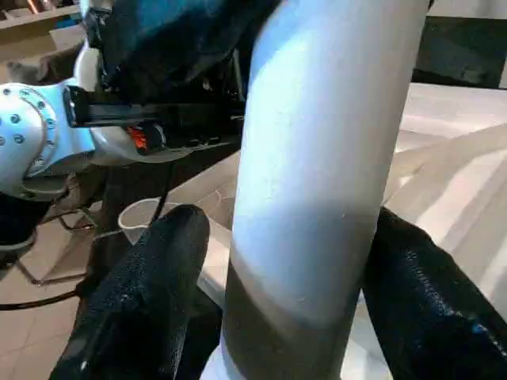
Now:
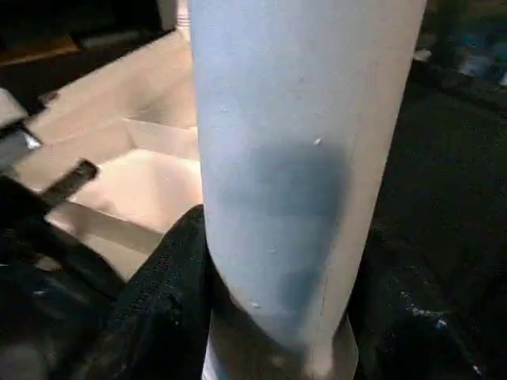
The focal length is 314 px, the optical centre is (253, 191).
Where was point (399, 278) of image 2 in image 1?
on the gripper
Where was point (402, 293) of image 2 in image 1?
on the gripper
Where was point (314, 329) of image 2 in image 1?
out of view
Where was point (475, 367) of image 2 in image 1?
on the gripper
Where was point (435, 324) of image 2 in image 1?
on the gripper
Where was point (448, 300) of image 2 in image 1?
on the gripper
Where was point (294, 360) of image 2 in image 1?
out of view
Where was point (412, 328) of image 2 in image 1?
on the gripper
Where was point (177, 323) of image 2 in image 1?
on the gripper
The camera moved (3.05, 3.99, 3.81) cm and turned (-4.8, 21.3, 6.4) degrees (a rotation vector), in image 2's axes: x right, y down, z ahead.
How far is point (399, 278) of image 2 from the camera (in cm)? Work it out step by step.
Same point in image 1: it moves with the camera, so can't triangulate
Depth ≈ 7.0 cm
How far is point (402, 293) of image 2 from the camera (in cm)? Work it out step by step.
Same point in image 1: it moves with the camera, so can't triangulate
Depth ≈ 6.7 cm
